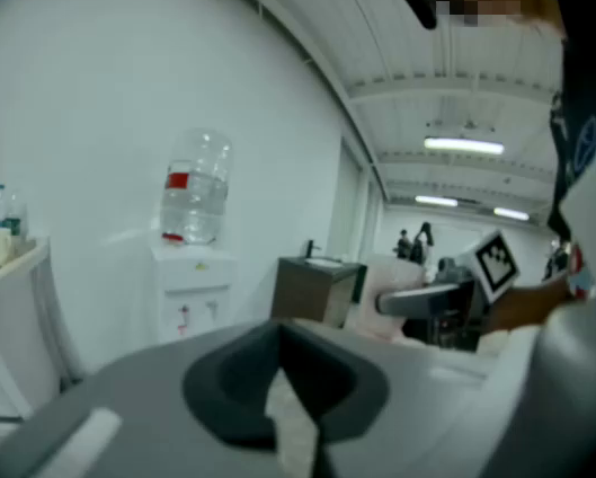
<question>Along the viewing direction, how far away is the dispenser seen at x=187, y=284? Report lengths in metres. No need to be exact. Number only.</question>
<answer>0.47</answer>
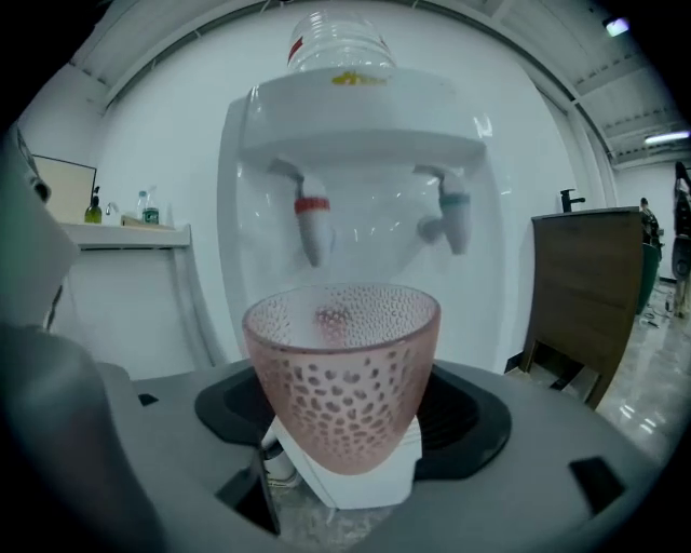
<question>Along the viewing direction, how far away is the point at x=416, y=237? Report lengths in metres. No need to be exact. Number only.</question>
<answer>0.15</answer>
